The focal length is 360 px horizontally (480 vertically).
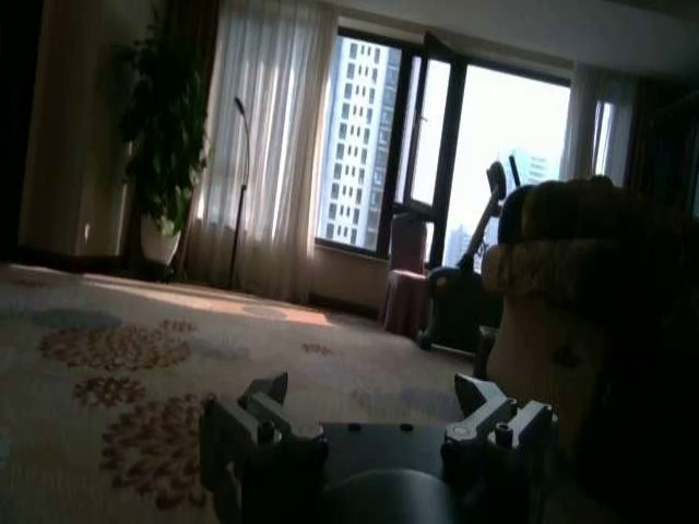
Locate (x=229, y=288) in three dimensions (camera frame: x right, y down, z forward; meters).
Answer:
(-1.252, 0.172, 3.608)

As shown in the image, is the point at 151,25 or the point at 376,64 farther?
the point at 376,64

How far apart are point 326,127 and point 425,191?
47.18 inches

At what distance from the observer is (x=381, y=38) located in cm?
392.1

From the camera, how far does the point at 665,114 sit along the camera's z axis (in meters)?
3.353

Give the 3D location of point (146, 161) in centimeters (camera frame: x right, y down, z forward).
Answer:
(-166.9, -63.9, 286.4)

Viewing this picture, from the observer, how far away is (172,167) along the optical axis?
291.5 cm

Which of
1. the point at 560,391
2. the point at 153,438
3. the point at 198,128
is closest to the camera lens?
the point at 153,438

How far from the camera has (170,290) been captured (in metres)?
2.840

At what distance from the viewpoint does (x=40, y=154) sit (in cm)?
270.0

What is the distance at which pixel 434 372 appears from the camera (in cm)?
220.9

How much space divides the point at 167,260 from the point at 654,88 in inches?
191.09

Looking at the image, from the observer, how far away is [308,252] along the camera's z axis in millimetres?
3671

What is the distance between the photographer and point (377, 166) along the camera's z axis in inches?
154.43

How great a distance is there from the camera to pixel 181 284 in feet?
10.631

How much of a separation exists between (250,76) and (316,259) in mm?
1589

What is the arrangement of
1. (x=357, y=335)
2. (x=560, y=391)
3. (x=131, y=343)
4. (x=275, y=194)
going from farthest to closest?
(x=275, y=194) > (x=357, y=335) > (x=131, y=343) > (x=560, y=391)

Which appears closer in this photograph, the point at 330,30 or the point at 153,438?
the point at 153,438

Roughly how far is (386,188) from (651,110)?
2.711 meters

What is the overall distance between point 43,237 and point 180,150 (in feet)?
3.669

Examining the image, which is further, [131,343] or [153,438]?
[131,343]

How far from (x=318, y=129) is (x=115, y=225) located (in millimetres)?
1985

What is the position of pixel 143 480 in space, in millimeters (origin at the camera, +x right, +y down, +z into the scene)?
(-483, 372, 815)
